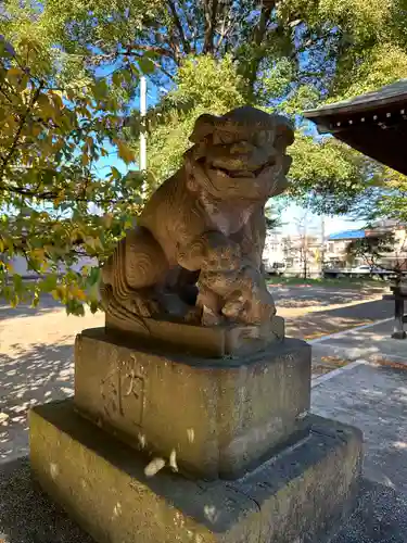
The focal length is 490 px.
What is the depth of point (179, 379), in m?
1.697
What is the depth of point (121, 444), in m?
1.892
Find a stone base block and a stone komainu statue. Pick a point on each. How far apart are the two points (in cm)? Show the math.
Stone base block: pixel (194, 400), depth ≈ 165.6 cm
Stone komainu statue: pixel (205, 228), depth ≈ 181.4 cm
Difference in the image plane ≈ 59.3 cm
Depth difference = 181.4 − 165.6 = 15.8 cm
Total distance = √(difference in the image plane² + depth difference²) = √(59.3² + 15.8²) = 61.4 cm
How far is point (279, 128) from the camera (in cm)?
176.0
